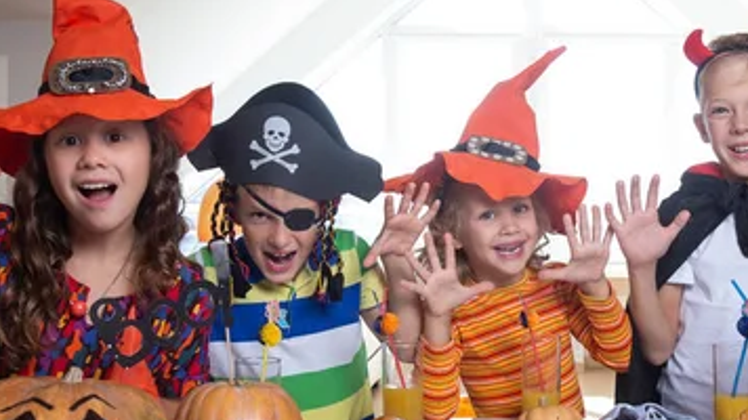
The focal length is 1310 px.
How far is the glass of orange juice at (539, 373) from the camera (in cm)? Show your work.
Edge pixels: (541, 336), (540, 407)
Physical size ≈ 11.0 cm
Size in the image = √((541 − 540)² + (407 − 336)²) = 71 px
Depth = focal length × physical size ÷ size in the image = 1310 × 11.0 ÷ 71 = 203.0 cm
